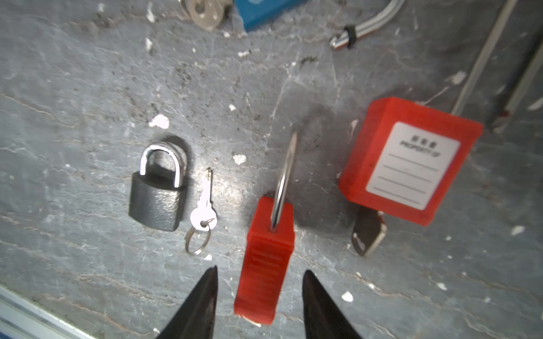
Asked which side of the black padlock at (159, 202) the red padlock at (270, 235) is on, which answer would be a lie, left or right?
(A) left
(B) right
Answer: (A)
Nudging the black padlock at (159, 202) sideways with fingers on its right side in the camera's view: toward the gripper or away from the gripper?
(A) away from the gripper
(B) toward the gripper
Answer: (A)
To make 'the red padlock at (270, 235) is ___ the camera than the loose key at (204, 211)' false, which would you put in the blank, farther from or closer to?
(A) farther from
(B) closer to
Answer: (A)
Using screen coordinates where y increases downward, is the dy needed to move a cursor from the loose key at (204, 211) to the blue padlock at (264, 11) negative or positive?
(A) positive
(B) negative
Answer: (B)
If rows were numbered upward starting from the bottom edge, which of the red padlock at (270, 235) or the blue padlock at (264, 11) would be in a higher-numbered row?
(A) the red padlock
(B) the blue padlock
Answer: (B)
